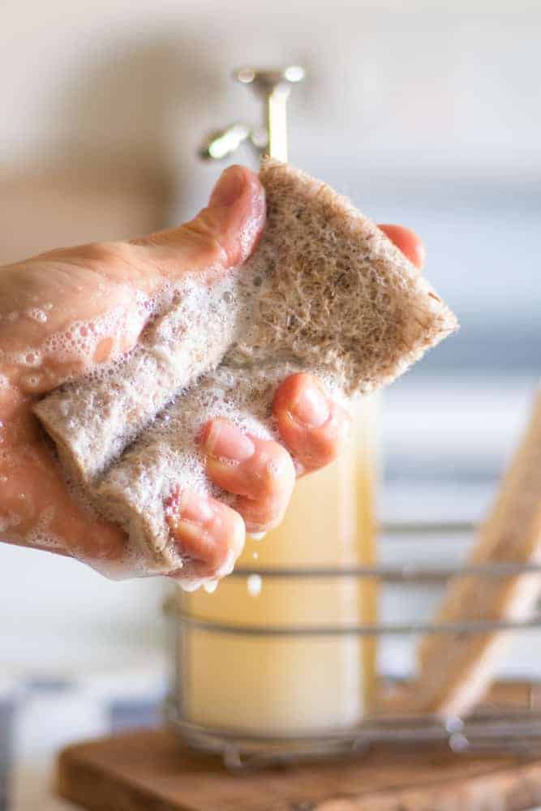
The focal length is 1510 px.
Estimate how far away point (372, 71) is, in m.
0.57
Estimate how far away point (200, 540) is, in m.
0.40
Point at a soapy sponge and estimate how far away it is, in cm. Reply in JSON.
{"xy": [246, 354], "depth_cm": 41.9}
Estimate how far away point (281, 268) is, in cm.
41.5
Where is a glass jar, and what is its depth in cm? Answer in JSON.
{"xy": [278, 616], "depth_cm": 57.9}
